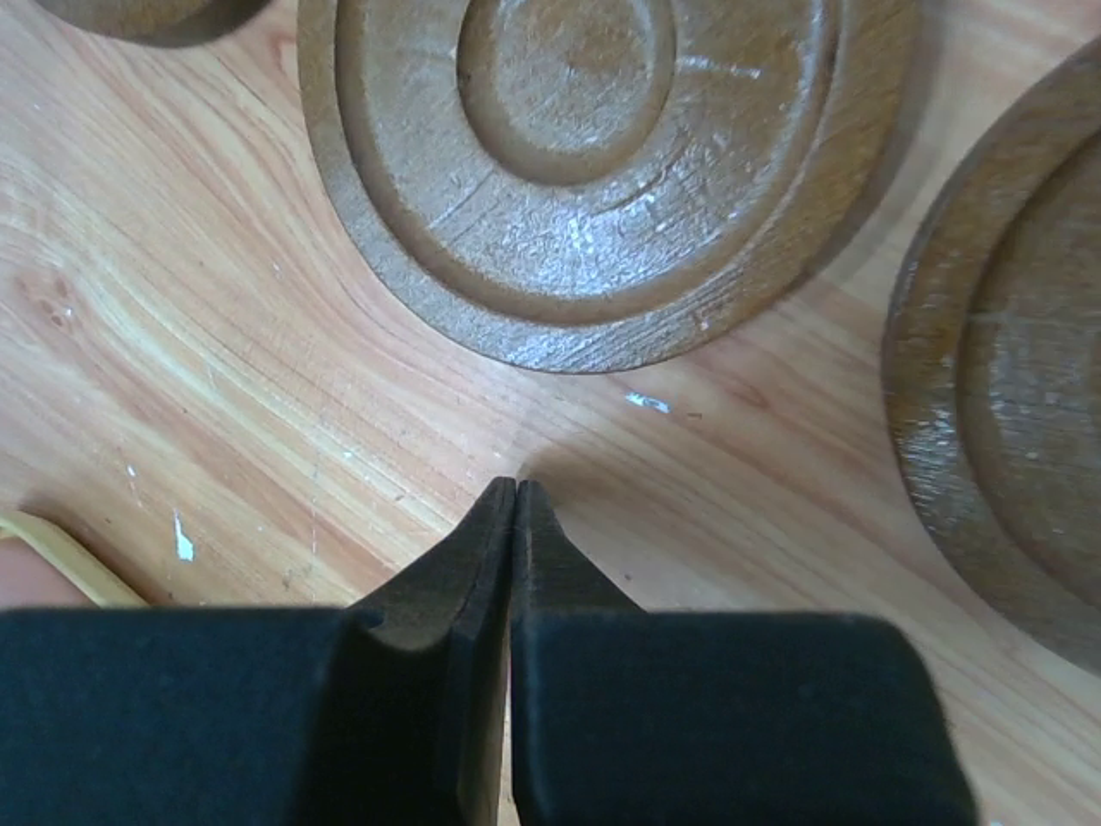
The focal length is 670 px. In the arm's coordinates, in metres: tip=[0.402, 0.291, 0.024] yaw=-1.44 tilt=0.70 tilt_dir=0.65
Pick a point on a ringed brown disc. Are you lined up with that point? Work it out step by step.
Ringed brown disc: at (582, 184)
Where the gripper would land if lowered vertically: (523, 490)
Gap right in the picture ~ 0.018 m
Gap up in the picture ~ 0.064 m
Picture right, in the arm's axes = (cos(yaw), sin(yaw)) = (cos(-1.44), sin(-1.44)) = (0.130, -0.991)
Picture up, in the arm's axes = (-sin(yaw), cos(yaw)) = (0.991, 0.130)
Move = gap right * picture right + gap up * picture up = 0.018 * (0.130, -0.991) + 0.064 * (0.991, 0.130) = (0.066, -0.010) m
Target = tip + move = (0.402, 0.291) + (0.066, -0.010) = (0.468, 0.281) m
Length of the move = sqrt(0.066**2 + (-0.010)**2) = 0.067 m
Lined up (within 0.02 m)? 0.067 >= 0.02, so no
